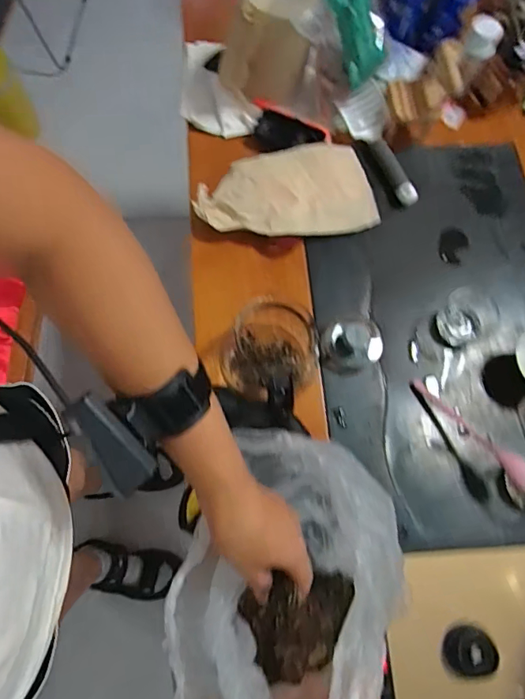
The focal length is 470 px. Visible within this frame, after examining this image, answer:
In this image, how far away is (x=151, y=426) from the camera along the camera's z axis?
1.050ft

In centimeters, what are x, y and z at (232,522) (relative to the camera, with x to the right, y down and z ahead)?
(-2.3, 12.5, 34.6)

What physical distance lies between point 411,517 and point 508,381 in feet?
0.752

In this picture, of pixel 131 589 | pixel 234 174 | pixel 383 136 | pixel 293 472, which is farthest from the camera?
pixel 131 589

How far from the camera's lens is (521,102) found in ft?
2.620

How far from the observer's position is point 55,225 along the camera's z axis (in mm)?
246

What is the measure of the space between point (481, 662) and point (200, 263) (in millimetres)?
596

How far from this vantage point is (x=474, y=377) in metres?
0.670

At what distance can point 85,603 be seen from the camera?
114.4 cm

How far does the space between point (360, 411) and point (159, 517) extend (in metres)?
0.800

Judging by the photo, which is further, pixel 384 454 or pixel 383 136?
pixel 383 136

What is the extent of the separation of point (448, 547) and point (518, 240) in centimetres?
46.1

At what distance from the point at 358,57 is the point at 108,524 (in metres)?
1.167

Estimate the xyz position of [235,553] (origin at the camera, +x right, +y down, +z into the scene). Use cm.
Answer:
(-2.1, 15.4, 36.2)

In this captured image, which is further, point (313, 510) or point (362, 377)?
point (362, 377)

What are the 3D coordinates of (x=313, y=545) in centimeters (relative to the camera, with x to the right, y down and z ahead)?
(5.2, 20.5, 50.8)

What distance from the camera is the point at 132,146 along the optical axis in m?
1.772

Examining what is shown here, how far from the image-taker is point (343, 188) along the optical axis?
720 mm

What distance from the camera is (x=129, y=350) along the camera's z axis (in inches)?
11.65

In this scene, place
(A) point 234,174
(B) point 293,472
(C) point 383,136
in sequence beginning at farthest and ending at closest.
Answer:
(C) point 383,136, (A) point 234,174, (B) point 293,472

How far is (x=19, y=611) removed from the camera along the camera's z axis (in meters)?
0.306

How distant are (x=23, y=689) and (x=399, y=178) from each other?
0.758 m

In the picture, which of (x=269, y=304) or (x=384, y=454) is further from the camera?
(x=384, y=454)
